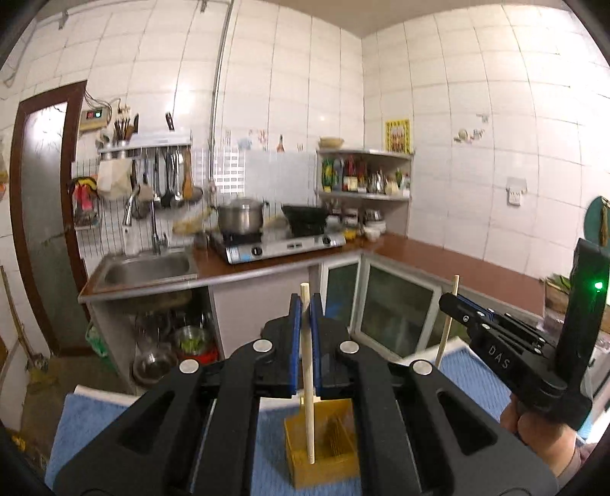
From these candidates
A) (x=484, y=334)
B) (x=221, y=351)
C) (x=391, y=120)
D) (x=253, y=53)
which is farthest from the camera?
(x=391, y=120)

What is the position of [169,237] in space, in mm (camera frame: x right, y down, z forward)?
(-806, -35, 1241)

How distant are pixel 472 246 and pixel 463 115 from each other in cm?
89.5

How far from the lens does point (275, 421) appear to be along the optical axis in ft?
1.114

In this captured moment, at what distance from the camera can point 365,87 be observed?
1802 mm

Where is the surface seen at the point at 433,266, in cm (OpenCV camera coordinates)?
(68.2, 12.4, 111.5)

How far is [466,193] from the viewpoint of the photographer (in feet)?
4.180

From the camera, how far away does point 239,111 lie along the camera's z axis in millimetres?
1320

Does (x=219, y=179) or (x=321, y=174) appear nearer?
(x=219, y=179)

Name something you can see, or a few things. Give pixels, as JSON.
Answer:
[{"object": "blue terry towel", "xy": [87, 431]}]

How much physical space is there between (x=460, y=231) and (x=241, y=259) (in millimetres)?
1384

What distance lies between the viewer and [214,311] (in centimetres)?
99.6

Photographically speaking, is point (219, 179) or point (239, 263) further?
point (219, 179)

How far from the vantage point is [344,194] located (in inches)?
65.16

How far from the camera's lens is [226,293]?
1.013 m

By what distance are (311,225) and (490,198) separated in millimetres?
1174

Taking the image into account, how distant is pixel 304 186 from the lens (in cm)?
174.5

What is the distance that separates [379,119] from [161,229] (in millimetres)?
1872
